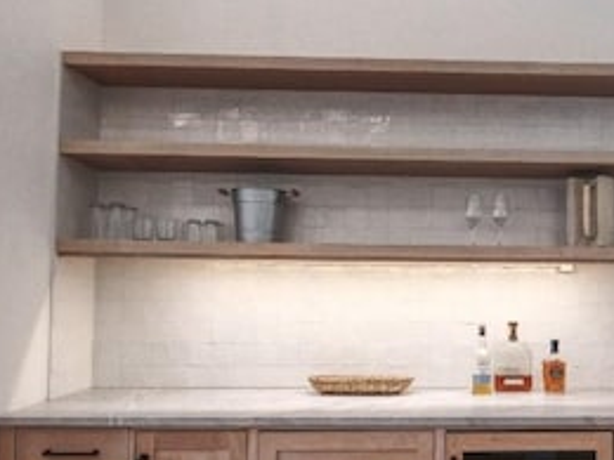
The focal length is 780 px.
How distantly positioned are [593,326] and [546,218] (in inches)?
18.9

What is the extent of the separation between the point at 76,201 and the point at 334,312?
1038 mm

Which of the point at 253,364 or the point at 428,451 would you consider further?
the point at 253,364

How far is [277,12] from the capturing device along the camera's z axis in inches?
128

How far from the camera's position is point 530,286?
9.94 feet

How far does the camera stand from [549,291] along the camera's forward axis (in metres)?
3.01

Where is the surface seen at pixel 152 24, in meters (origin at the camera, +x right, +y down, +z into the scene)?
(-0.58, -0.80, 3.28)

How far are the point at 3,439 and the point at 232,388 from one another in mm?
868

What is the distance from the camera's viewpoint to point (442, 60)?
3.01m

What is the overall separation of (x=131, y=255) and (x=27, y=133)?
514 mm

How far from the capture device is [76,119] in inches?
121

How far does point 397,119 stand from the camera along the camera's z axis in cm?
315

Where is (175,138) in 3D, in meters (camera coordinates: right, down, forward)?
(-0.50, -0.36, 3.25)

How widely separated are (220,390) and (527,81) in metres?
1.66

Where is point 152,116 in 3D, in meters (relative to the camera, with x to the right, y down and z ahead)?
(-0.59, -0.44, 3.27)

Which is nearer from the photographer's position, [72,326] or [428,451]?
[428,451]

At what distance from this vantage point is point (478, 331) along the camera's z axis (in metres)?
3.04

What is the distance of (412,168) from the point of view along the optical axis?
293 centimetres

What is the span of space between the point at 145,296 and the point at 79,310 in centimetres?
24

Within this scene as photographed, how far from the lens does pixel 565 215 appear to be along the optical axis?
9.75 ft

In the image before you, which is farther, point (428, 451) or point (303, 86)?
point (303, 86)
